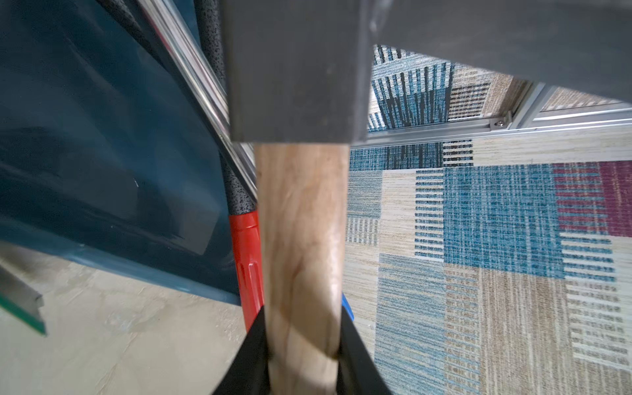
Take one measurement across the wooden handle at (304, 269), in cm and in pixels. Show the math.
Physical size ≈ 2.1 cm
Endpoints: (262, 269), (342, 269)
Size in pixels = 342 - 262 = 80 px
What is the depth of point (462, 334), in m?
0.465
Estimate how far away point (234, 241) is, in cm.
17.4
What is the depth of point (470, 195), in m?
0.515
